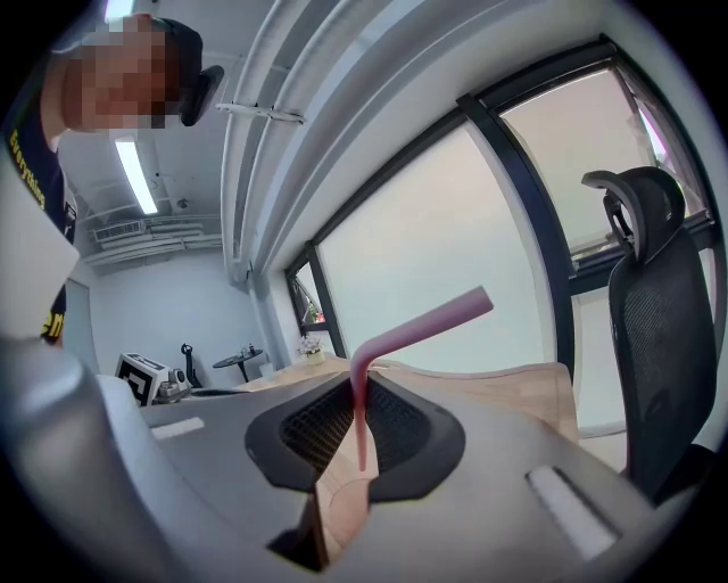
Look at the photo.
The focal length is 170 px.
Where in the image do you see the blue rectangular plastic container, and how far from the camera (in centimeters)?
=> no blue rectangular plastic container in this image
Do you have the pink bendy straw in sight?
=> yes
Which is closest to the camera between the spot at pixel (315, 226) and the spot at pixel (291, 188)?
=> spot at pixel (291, 188)
